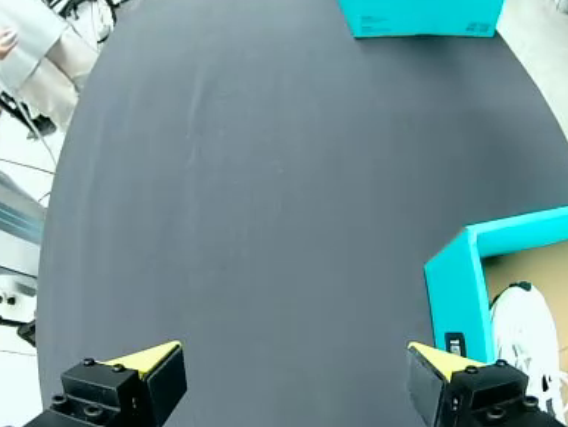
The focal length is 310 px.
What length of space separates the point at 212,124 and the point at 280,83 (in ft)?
0.42

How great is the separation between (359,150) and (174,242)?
0.28 metres

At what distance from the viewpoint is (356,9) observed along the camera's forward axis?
433 mm

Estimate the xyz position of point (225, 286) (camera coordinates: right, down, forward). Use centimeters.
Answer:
(-7.3, 9.0, 37.6)

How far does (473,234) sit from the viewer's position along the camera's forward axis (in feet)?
0.67

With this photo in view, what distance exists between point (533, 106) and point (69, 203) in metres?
0.86

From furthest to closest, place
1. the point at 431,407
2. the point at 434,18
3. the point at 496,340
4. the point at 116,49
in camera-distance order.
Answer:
the point at 116,49 → the point at 434,18 → the point at 496,340 → the point at 431,407

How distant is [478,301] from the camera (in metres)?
0.19

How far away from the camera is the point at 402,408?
28.1 centimetres

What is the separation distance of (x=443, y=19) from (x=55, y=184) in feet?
2.73

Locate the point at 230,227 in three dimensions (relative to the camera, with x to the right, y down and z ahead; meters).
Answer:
(-0.071, 0.018, 0.404)

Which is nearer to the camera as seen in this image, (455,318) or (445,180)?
(455,318)

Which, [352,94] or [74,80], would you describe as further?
[74,80]

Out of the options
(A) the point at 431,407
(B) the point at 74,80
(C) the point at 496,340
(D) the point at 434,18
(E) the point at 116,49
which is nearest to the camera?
(A) the point at 431,407

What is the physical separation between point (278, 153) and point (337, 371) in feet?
0.96

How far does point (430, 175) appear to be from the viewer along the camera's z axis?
0.38 m

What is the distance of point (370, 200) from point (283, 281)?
0.483ft

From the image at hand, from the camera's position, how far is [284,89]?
0.47 m

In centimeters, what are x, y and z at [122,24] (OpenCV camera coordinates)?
(-50.8, -60.1, 74.3)

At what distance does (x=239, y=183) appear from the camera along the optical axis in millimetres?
425

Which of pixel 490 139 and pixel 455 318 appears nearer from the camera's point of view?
pixel 455 318

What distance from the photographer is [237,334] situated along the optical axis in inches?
13.81

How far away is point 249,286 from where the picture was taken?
1.212ft
